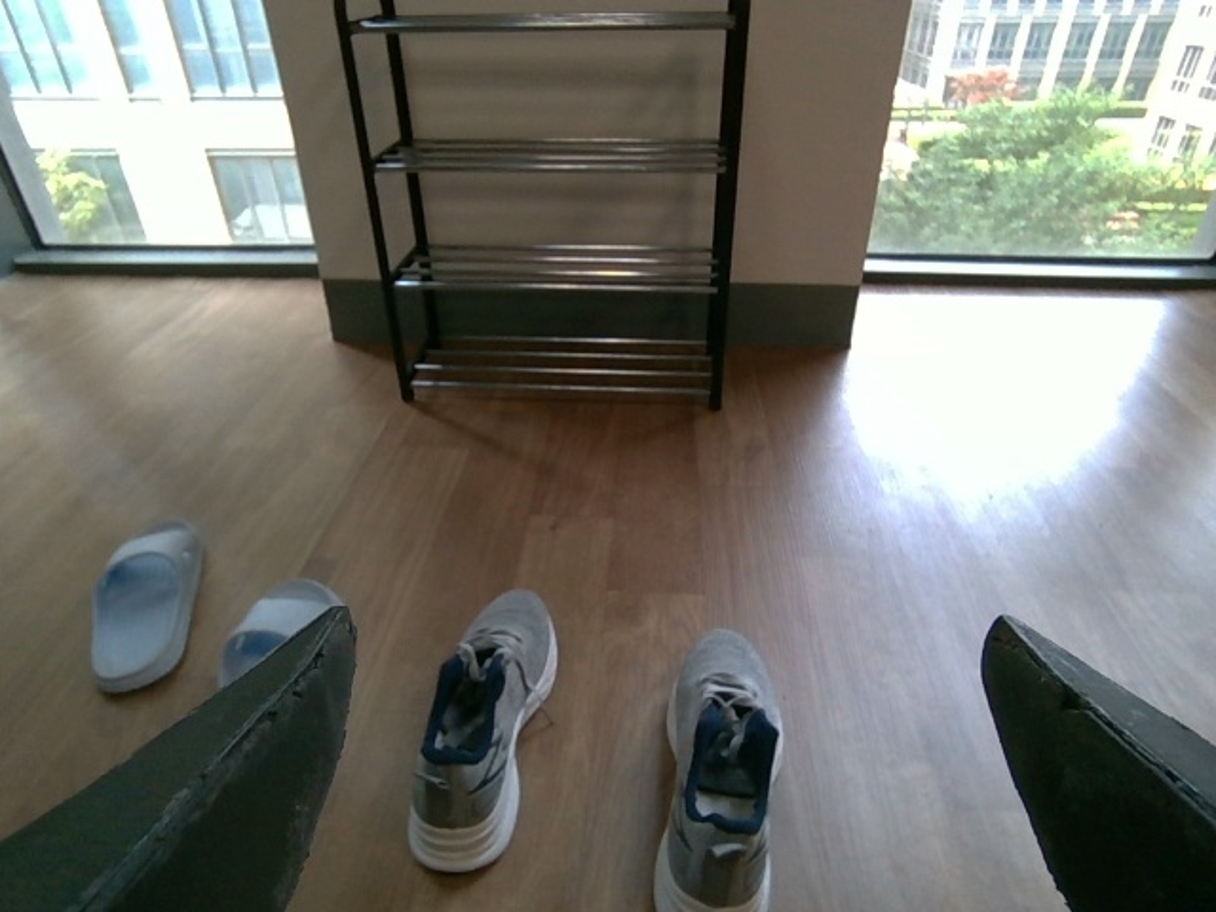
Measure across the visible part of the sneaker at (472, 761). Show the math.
True size ≈ 23.9 cm
Opposite edges: (443, 871), (519, 591)
Size in pixels = √((519 − 443)² + (871 − 591)²) = 290 px
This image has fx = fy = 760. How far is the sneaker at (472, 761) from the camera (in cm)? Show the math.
Distance = focal length × true size ÷ size in pixels = 760 × 23.9 ÷ 290 = 62.6 cm
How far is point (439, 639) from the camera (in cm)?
77.8
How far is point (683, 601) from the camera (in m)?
0.819
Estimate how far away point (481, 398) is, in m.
1.224
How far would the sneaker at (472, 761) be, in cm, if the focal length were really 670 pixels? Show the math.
Distance = focal length × true size ÷ size in pixels = 670 × 23.9 ÷ 290 = 55.2 cm
